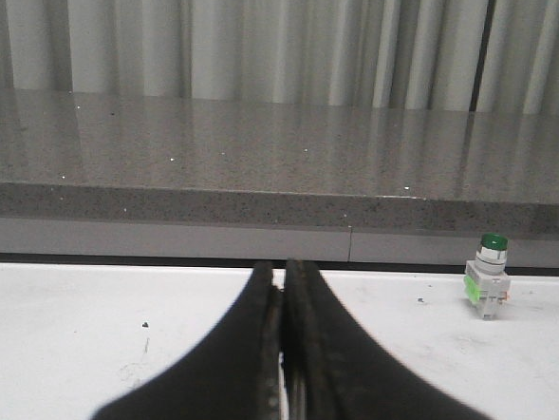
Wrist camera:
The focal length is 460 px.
viewer distance to the white desk at pixel [69, 343]	41 cm.
the pleated curtain at pixel [269, 39] or the grey stone ledge at pixel [269, 163] farther away	The pleated curtain.
farther object (the spot at [201, 304] | the spot at [402, 103])	The spot at [402, 103].
